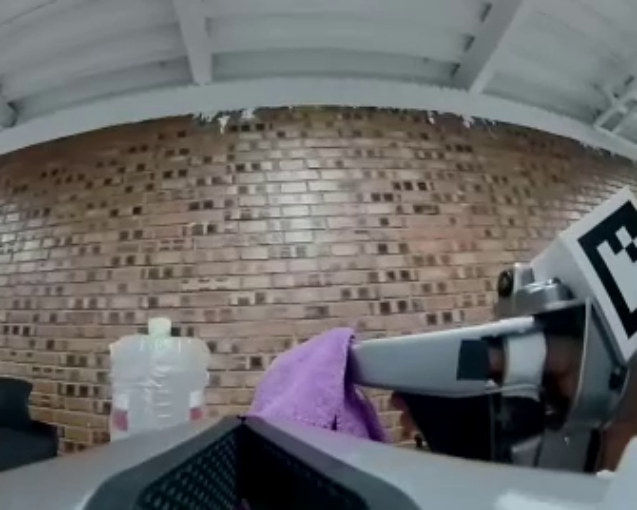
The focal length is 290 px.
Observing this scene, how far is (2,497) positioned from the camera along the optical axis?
26mm

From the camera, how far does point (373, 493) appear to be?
0.191ft

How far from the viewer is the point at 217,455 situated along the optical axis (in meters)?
0.077

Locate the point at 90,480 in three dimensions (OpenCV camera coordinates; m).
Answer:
(-0.051, 0.057, 0.044)

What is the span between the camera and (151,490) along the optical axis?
0.049 m

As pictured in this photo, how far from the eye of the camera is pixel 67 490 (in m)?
0.038

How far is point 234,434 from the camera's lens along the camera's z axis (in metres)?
0.088

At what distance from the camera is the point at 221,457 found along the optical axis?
0.079 m

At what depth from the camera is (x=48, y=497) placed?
1.29 inches

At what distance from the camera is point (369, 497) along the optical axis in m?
0.057
